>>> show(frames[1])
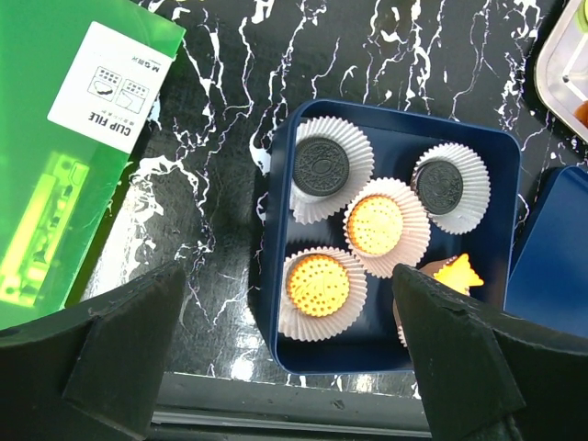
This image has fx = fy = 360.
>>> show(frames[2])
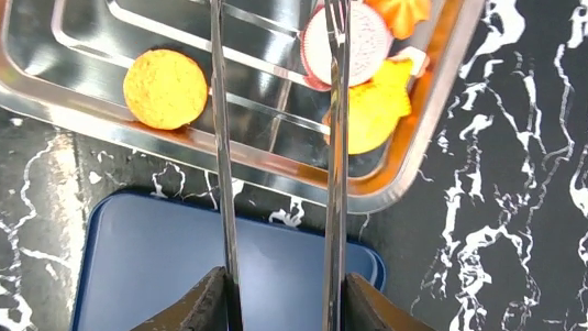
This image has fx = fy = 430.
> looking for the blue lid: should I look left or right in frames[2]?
Left
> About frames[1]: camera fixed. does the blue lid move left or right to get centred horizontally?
Left
